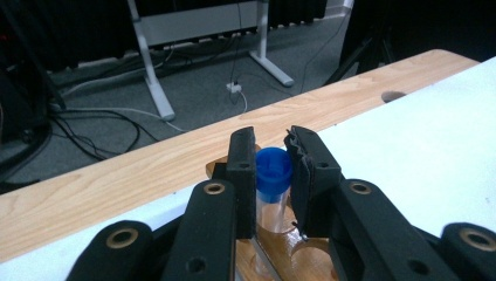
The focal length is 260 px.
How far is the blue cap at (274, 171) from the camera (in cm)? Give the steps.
Physical size: about 2.0 cm
Endpoints: (274, 148), (274, 201)
Size in pixels = 201 - 148 = 53 px
Depth = focal length * physical size / size in pixels = 260 * 2.0 / 53 = 9.8 cm
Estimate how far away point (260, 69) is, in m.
1.69
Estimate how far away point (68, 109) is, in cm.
137.6
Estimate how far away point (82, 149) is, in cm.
115.7
